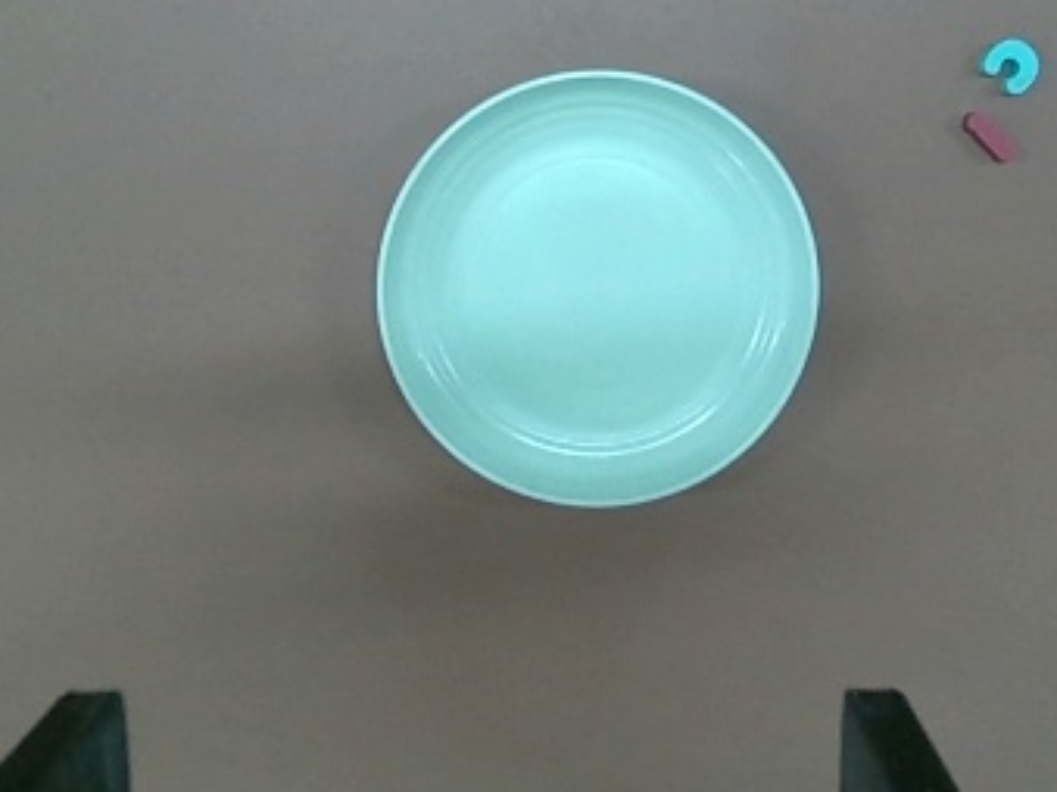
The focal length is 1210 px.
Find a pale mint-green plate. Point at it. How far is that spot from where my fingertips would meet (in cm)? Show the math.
Where the fingertips would meet: pixel (488, 716), depth ≈ 16.4 cm
Pale mint-green plate: pixel (600, 260), depth ≈ 55.7 cm
Forward = object depth - fingertip depth = 55.7 - 16.4 = 39.3 cm
Right of the fingertips ≈ 2.7 cm
Down from the fingertips ≈ -6.2 cm
Distance = √(forward² + right² + down²) = √(39.3² + 2.7² + (-6.2)²) = 39.9 cm
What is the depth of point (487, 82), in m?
0.551
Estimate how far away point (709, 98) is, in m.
0.554
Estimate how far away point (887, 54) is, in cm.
55.2
